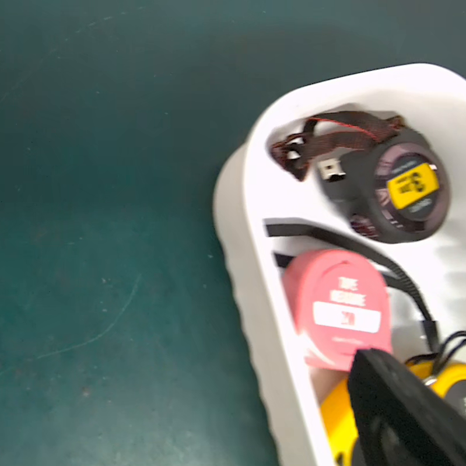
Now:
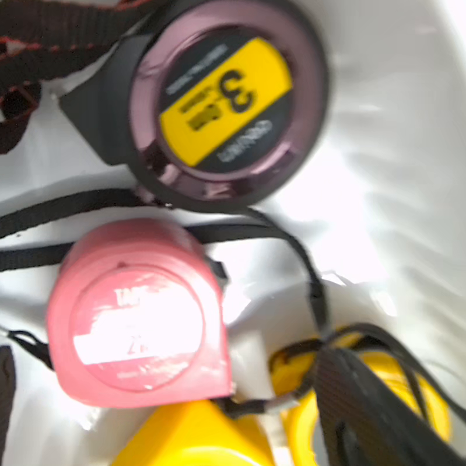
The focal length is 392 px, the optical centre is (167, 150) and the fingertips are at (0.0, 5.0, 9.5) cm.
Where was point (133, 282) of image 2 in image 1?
[350, 275]
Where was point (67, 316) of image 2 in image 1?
[312, 287]
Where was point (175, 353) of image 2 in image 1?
[366, 331]
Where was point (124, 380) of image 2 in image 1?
[336, 343]
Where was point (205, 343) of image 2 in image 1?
[382, 328]
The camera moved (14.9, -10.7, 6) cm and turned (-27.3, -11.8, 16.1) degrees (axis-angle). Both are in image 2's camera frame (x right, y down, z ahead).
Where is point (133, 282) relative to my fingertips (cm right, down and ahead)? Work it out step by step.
Same point in image 1: (350, 275)
Lens distortion: small
With the camera's turn undone = (350, 275) rotated by (27.3, 11.8, -16.1) degrees = (464, 13)
Shift in x = 464 - 133 = 331 px
Pixels from centre = 464 - 167 = 297 px
Depth = (focal length · move right - pixels from centre · move ahead) / shift = (392 · 14.9 - 297 · 6) / 331 = (5840.8 - 1782) / 331 = 4058.8 / 331 = 12.3 cm
Right of the camera ≈ -1.1 cm
Down from the camera ≈ 3.9 cm
Offset = (right, down, depth) - fingertips = (-1.1, 3.9, 12.3) - (0.0, 5.0, 9.5) = (-1.1, -1.1, 2.8) cm
Is that point where the fingertips would close? no
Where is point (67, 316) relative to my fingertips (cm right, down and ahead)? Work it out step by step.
Same point in image 1: (312, 287)
Lens distortion: small
With the camera's turn undone = (312, 287) rotated by (27.3, 11.8, -16.1) degrees = (417, 39)
Shift in x = 417 - 67 = 350 px
Pixels from centre = 417 - 167 = 250 px
Depth = (focal length · move right - pixels from centre · move ahead) / shift = (392 · 14.9 - 250 · 6) / 350 = (5840.8 - 1500) / 350 = 4340.8 / 350 = 12.4 cm
Right of the camera ≈ -3.1 cm
Down from the camera ≈ 4.9 cm
Offset = (right, down, depth) - fingertips = (-3.1, 4.9, 12.4) - (0.0, 5.0, 9.5) = (-3.1, -0.1, 2.9) cm
Is that point where the fingertips would close? no
